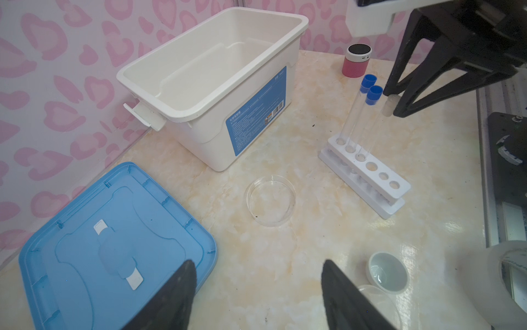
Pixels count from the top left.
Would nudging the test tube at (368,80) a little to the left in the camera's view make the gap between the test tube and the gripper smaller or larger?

smaller

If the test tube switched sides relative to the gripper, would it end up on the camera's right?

no

